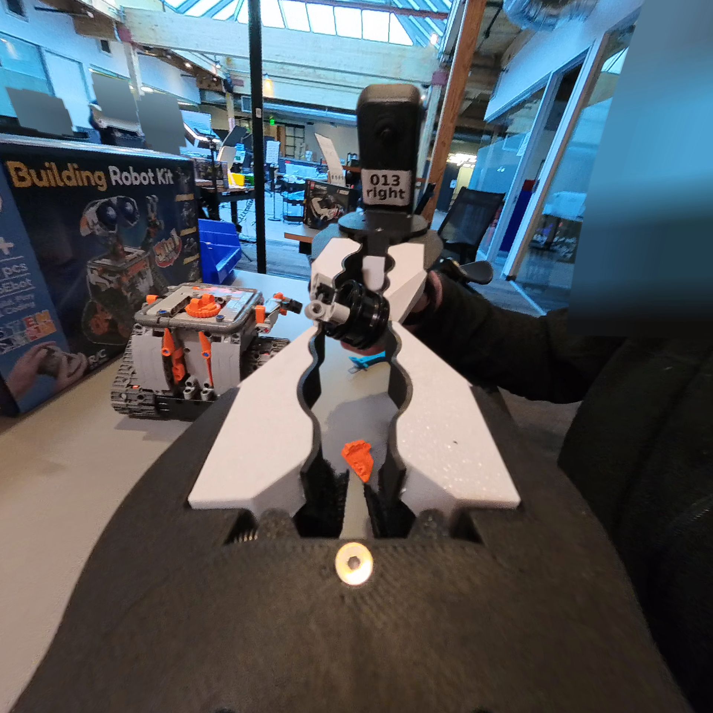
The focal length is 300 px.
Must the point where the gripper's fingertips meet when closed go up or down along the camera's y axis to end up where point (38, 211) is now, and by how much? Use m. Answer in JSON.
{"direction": "up", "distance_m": 0.110}

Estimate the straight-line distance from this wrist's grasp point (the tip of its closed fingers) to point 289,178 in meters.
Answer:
5.741

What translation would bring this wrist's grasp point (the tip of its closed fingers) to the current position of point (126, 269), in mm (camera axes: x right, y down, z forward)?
(-279, -90, 212)

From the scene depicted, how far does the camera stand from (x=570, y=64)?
3.408 meters

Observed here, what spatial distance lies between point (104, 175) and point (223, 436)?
1.277 feet

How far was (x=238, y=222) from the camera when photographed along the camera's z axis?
3882mm

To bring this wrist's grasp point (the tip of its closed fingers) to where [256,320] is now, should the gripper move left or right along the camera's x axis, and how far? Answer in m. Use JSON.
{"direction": "left", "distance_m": 0.099}

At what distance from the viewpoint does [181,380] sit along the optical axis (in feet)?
0.943

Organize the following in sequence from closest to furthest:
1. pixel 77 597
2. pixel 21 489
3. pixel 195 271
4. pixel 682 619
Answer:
pixel 77 597 → pixel 682 619 → pixel 21 489 → pixel 195 271

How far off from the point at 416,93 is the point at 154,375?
0.294m

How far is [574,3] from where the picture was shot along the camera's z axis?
9.877ft

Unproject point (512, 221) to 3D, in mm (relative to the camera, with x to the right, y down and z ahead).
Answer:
(2343, -2025, 4499)

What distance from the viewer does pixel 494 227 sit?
190.19 inches

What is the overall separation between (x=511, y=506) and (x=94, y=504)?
29.5 centimetres

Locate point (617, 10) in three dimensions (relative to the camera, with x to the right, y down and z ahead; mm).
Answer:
(2384, -3154, 2730)

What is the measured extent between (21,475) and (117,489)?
0.251ft

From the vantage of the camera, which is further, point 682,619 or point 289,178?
point 289,178

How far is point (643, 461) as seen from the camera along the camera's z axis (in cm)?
22.1

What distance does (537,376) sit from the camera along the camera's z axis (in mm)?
392

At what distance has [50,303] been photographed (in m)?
0.286

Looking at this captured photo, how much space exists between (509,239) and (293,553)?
5513mm

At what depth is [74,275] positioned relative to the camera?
303 millimetres

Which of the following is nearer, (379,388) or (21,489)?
(21,489)

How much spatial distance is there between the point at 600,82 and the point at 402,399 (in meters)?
5.466

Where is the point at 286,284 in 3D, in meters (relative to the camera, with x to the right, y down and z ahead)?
(-0.161, -0.165, 0.688)

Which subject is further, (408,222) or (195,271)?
(195,271)

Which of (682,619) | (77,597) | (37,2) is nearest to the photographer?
(77,597)
